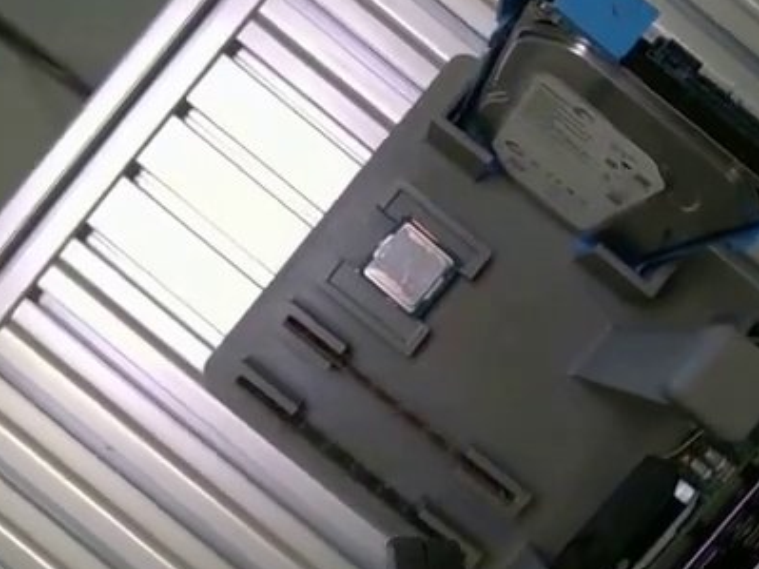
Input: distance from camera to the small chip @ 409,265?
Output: 35.5 cm
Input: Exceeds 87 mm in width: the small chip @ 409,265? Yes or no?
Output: no
